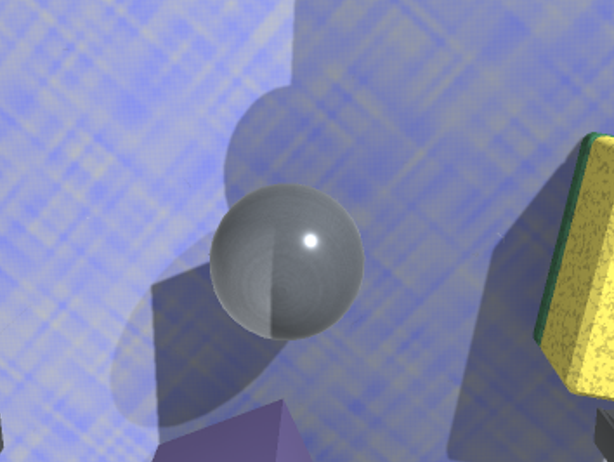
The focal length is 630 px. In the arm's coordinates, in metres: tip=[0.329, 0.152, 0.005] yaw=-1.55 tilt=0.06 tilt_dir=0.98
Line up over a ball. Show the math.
Ball: pixel (287, 261)
Where the gripper would land: (307, 307)
Error right in the picture ≈ -0.005 m
Error up in the picture ≈ 0.012 m
Picture right, in the arm's axes = (cos(yaw), sin(yaw)) = (cos(-1.55), sin(-1.55)) = (0.021, -1.000)
Picture up, in the arm's axes = (-sin(yaw), cos(yaw)) = (1.000, 0.021)
Move = error right * picture right + error up * picture up = -0.005 * (0.021, -1.000) + 0.012 * (1.000, 0.021) = (0.012, 0.005) m
New position = tip + move = (0.329, 0.152) + (0.012, 0.005) = (0.341, 0.157) m
Length of the move = sqrt(0.012^2 + 0.005^2) = 0.013 m
Lined up before the move (within 0.02 m)? 0.013 < 0.02, so yes
